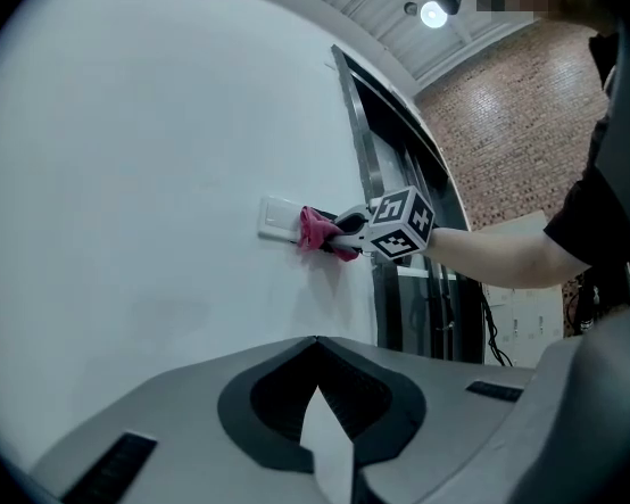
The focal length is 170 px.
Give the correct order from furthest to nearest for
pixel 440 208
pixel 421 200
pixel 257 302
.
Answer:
pixel 440 208, pixel 257 302, pixel 421 200

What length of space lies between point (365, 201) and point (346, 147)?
0.212 metres

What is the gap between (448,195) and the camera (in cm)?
166.1

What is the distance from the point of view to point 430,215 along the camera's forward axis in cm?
21.0

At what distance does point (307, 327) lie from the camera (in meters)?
0.304

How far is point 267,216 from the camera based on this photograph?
30.9 cm

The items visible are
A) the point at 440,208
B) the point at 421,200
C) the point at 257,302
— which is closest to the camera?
the point at 421,200

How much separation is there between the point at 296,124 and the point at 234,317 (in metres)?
0.489

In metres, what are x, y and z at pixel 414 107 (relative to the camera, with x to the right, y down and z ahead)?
(1.954, -2.822, 2.434)

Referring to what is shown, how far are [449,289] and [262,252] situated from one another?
1.281 metres

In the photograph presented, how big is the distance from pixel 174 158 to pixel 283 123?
0.288 meters

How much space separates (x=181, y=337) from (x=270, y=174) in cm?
32.6

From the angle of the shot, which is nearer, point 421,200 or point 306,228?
point 421,200

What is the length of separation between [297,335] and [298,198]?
0.272m

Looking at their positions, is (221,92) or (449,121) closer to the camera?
(221,92)

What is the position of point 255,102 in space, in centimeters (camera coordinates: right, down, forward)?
(-15.8, -38.3, 34.3)

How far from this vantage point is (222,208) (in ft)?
0.869

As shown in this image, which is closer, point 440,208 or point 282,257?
point 282,257

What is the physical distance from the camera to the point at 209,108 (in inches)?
10.64

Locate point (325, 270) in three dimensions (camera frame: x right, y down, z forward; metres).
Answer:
(0.022, 0.038, 0.357)

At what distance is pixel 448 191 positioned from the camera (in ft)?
5.457

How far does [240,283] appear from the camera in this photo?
259 millimetres

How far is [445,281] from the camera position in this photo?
3.300ft
